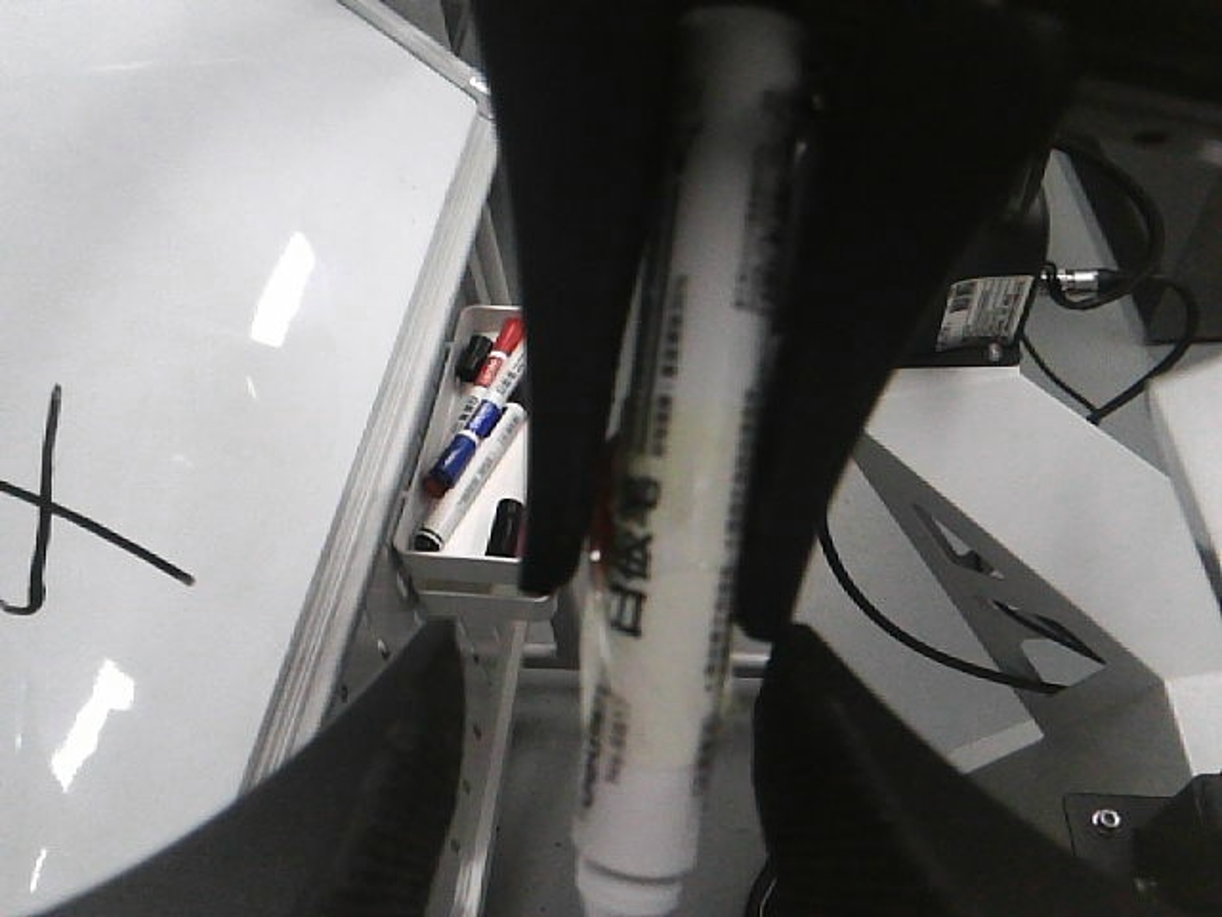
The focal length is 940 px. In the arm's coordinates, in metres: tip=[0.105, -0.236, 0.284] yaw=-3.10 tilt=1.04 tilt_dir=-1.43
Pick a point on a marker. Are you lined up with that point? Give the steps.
Marker: at (655, 635)
Where the gripper would land if lowered straight down: (608, 688)
Offset right in the picture ~ 0.007 m
Offset up in the picture ~ -0.001 m
Picture right, in the arm's axes = (cos(yaw), sin(yaw)) = (cos(-3.10), sin(-3.10)) = (-0.999, -0.042)
Picture up, in the arm's axes = (-sin(yaw), cos(yaw)) = (0.042, -0.999)
Move = offset right * picture right + offset up * picture up = 0.007 * (-0.999, -0.042) + (-0.001) * (0.042, -0.999) = (-0.007, 0.001) m
New position = tip + move = (0.105, -0.236) + (-0.007, 0.001) = (0.098, -0.235) m
Length of the move = sqrt((-0.007)**2 + 0.001**2) = 0.007 m
Lined up (within 0.02 m)? 0.007 < 0.02, so yes
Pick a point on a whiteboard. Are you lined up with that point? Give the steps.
Whiteboard: at (243, 186)
Where the gripper would land if lowered straight down: (608, 688)
Offset right in the picture ~ -0.170 m
Offset up in the picture ~ 0.273 m
Picture right, in the arm's axes = (cos(yaw), sin(yaw)) = (cos(-3.10), sin(-3.10)) = (-0.999, -0.042)
Picture up, in the arm's axes = (-sin(yaw), cos(yaw)) = (0.042, -0.999)
Move = offset right * picture right + offset up * picture up = -0.170 * (-0.999, -0.042) + 0.273 * (0.042, -0.999) = (0.181, -0.266) m
New position = tip + move = (0.105, -0.236) + (0.181, -0.266) = (0.286, -0.502) m
Length of the move = sqrt(0.181**2 + (-0.266)**2) = 0.322 m
Lined up (within 0.02 m)? 0.322 >= 0.02, so no
